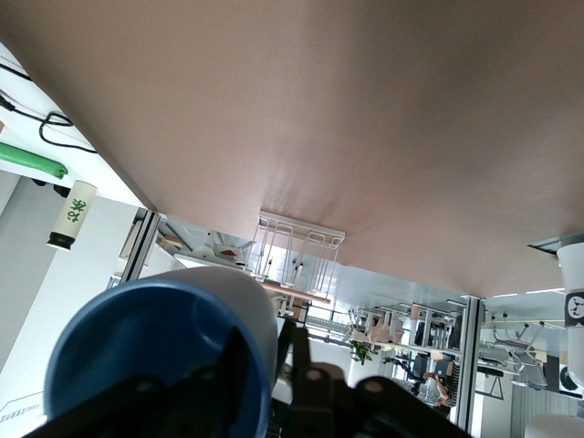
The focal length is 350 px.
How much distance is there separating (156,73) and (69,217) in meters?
0.791

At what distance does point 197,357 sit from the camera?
20.1 cm

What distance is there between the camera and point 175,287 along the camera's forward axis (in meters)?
0.135

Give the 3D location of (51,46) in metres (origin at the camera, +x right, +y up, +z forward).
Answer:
(-0.321, 0.231, 0.462)

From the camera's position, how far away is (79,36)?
0.432m

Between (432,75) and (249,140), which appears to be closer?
(432,75)

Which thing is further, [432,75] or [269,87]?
[269,87]

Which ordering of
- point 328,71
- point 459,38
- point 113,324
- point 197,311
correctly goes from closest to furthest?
1. point 113,324
2. point 197,311
3. point 459,38
4. point 328,71

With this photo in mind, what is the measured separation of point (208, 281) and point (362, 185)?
0.516 m

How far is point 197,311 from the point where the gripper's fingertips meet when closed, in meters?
0.065

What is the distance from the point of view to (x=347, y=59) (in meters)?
0.362

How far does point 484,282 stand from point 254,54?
948 mm

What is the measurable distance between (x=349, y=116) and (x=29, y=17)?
405 mm

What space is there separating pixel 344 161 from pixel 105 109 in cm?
41.1

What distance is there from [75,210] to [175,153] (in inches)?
22.50

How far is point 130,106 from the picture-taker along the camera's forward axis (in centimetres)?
56.4

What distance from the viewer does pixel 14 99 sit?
64.5cm

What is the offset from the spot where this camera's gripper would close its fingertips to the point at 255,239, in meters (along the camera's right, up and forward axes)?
(-0.104, 0.003, 0.897)

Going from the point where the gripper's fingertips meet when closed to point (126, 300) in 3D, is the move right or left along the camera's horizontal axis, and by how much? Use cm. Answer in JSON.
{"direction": "left", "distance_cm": 6.6}

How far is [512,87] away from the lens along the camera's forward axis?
1.122 ft

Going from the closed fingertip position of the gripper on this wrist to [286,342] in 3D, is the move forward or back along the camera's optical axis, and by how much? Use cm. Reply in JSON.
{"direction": "forward", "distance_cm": 4.1}

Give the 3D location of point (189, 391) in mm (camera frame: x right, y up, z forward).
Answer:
(-33, -53, 110)

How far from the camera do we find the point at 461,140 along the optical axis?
439mm

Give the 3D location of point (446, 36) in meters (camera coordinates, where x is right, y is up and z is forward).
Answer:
(0.134, 0.162, 0.309)

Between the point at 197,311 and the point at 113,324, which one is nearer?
the point at 113,324

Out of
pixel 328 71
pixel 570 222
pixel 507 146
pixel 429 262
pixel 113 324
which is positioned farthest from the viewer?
pixel 429 262

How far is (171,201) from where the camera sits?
1.031 m
